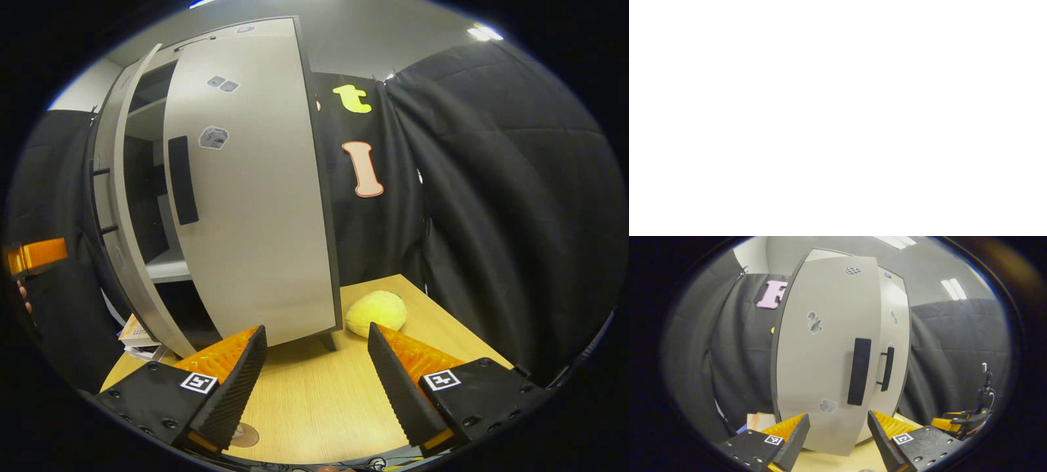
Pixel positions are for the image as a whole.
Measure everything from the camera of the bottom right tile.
distance camera to the surface at <739, 333> ... 596 mm
straight-line distance the surface at <767, 288> to the surface at <754, 292> ... 127 mm
the surface at <757, 418> distance to camera ... 455 mm
farther one between the surface at <893, 428> and the surface at <767, 288> ... the surface at <767, 288>
the surface at <777, 285> depth ... 742 mm
the surface at <927, 384> observed depth ... 813 mm
